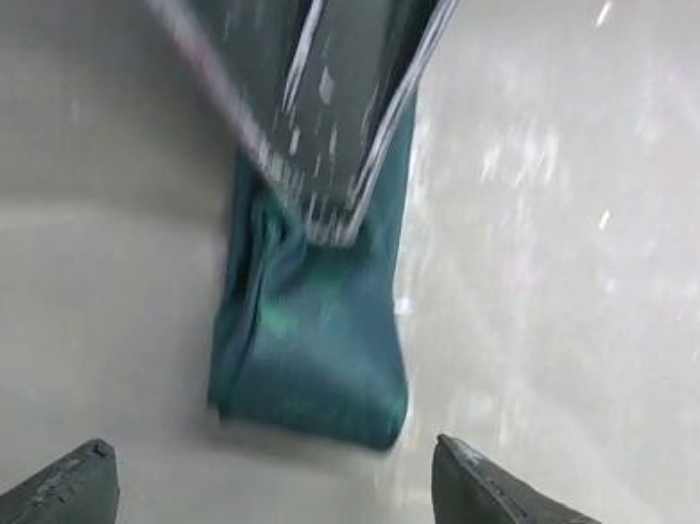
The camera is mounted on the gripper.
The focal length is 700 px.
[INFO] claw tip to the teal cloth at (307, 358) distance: 0.022 metres
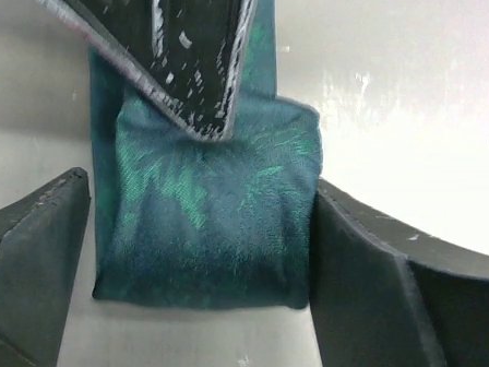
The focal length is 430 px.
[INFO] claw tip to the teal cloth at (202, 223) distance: 0.030 metres
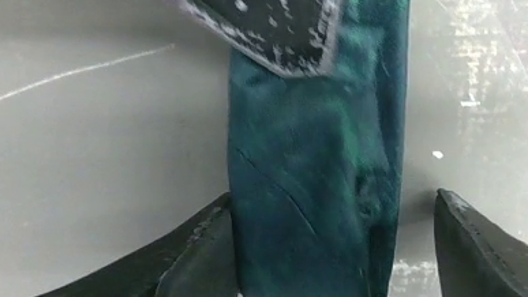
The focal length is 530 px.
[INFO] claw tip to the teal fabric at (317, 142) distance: 0.031 metres
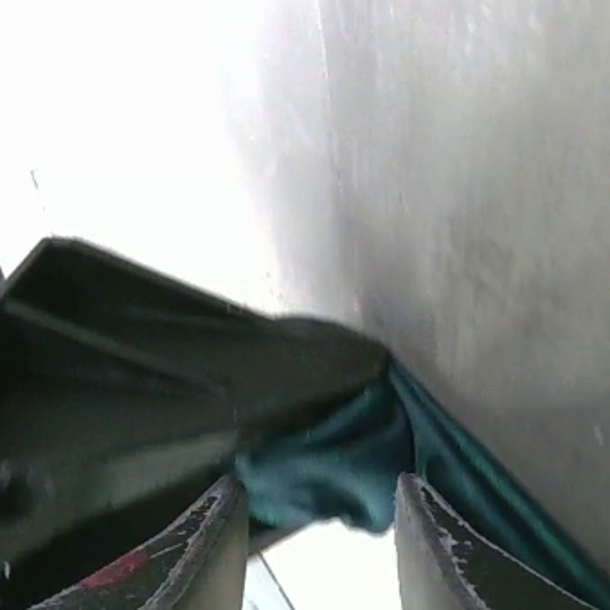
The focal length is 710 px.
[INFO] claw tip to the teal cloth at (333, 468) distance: 0.005 metres
